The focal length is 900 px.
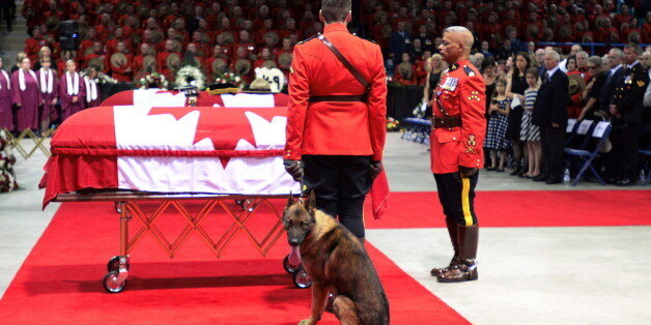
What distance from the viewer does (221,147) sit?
498cm

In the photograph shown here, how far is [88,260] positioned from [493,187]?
18.0ft

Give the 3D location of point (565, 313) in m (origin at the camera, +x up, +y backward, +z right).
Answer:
(-0.78, -4.69, 1.25)

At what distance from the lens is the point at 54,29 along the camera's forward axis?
20.2 meters

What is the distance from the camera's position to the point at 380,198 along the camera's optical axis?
4.92m

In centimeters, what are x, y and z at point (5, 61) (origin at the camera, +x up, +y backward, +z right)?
(231, -2062, -732)

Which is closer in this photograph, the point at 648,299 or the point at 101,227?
the point at 648,299

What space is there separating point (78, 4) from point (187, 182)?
16.7 metres

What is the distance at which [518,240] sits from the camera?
6867 millimetres

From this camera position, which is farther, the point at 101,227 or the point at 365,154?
the point at 101,227

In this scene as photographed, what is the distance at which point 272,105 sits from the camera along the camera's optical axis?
26.2 ft

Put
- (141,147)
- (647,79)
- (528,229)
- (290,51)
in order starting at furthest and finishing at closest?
1. (290,51)
2. (647,79)
3. (528,229)
4. (141,147)

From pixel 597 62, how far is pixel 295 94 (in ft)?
24.1

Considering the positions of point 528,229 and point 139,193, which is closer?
point 139,193

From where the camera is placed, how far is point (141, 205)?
8.56 m

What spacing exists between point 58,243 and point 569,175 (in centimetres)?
649

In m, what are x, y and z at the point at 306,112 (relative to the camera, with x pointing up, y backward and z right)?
(0.25, -4.40, -0.09)

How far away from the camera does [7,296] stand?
16.3 feet

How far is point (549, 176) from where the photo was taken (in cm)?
1060

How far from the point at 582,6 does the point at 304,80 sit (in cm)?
2079

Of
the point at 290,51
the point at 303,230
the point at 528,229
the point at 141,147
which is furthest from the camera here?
the point at 290,51

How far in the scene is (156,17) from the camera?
68.1 feet

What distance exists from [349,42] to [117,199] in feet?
5.21
